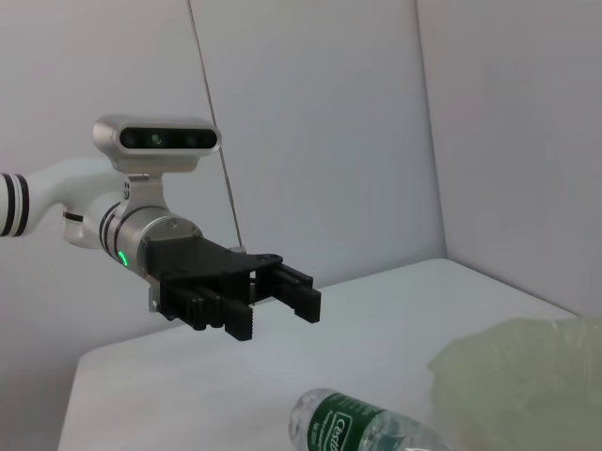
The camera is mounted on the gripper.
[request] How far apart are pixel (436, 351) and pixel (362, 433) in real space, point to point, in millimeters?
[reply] Looks like 250 mm.
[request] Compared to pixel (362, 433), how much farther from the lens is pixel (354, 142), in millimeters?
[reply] 476 mm, approximately.
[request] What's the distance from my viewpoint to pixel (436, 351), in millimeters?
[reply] I'd say 660 mm.
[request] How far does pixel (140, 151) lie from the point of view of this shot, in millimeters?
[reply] Roughly 413 mm.
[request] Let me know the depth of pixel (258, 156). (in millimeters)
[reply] It's about 872 mm away.
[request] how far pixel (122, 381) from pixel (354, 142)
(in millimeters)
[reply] About 489 mm.
